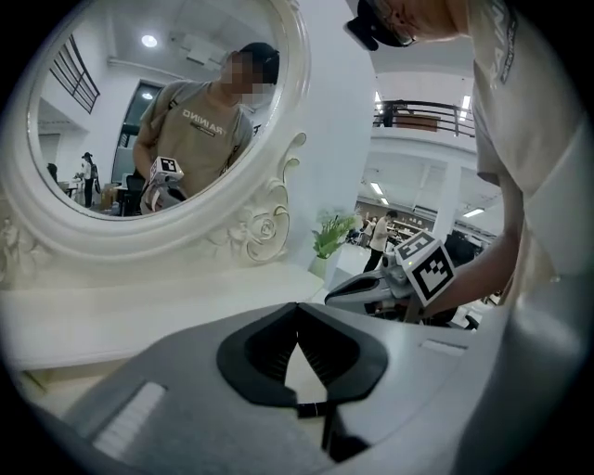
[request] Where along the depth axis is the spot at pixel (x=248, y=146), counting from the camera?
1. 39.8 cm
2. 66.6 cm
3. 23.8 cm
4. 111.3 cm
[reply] 3
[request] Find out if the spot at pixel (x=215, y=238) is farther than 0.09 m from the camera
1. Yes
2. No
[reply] 1
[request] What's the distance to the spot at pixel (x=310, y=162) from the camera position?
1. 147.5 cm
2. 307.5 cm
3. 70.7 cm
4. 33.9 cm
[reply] 4
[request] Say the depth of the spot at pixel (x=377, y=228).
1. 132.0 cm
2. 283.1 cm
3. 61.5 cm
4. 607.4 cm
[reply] 2
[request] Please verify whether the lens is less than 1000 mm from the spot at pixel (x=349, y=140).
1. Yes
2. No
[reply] 1
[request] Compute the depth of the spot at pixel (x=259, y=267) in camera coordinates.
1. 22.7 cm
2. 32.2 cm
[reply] 2
